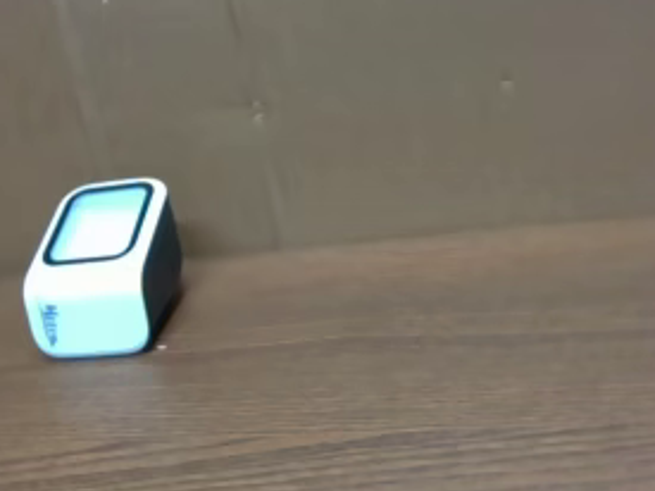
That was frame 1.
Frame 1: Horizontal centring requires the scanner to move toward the right.
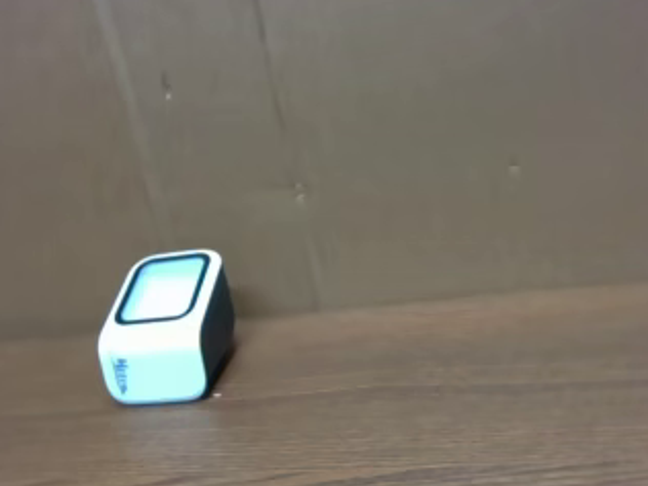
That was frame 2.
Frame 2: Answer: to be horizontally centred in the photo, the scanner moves right.
